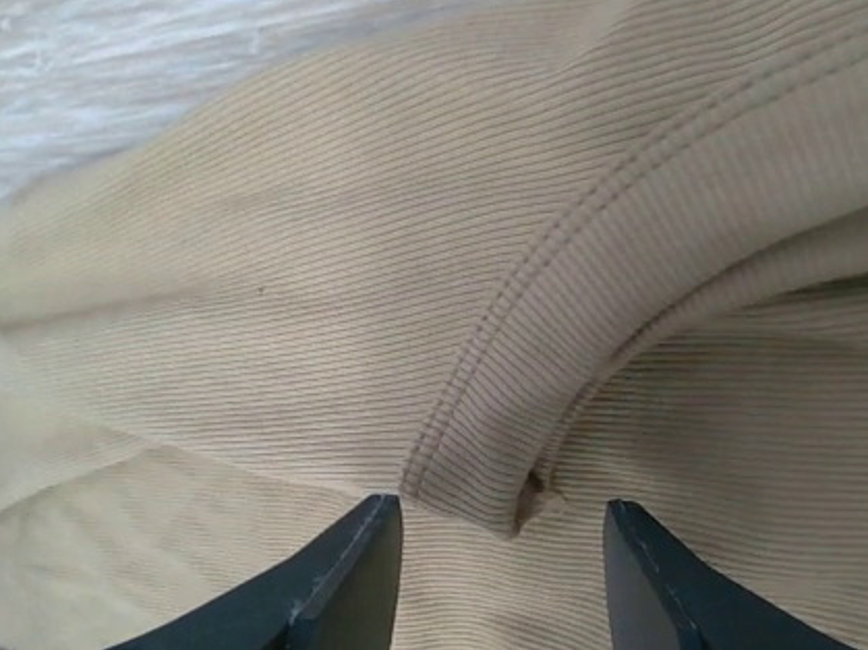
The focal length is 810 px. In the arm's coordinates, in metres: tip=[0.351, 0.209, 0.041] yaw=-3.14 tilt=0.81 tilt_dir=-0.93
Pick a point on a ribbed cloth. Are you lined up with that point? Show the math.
Ribbed cloth: pixel (765, 232)
Going straight down, the gripper lands at: (550, 485)
Error right in the picture ~ 0.042 m
Error up in the picture ~ 0.052 m
Picture right, in the arm's axes = (cos(yaw), sin(yaw)) = (cos(-3.14), sin(-3.14)) = (-1.000, -0.002)
Picture up, in the arm's axes = (-sin(yaw), cos(yaw)) = (0.002, -1.000)
Move = error right * picture right + error up * picture up = 0.042 * (-1.000, -0.002) + 0.052 * (0.002, -1.000) = (-0.042, -0.052) m
Goal = tip + move = (0.351, 0.209) + (-0.042, -0.052) = (0.309, 0.157) m
Distance to move = sqrt((-0.042)**2 + (-0.052)**2) = 0.067 m
Lined up (within 0.02 m)? 0.067 >= 0.02, so no
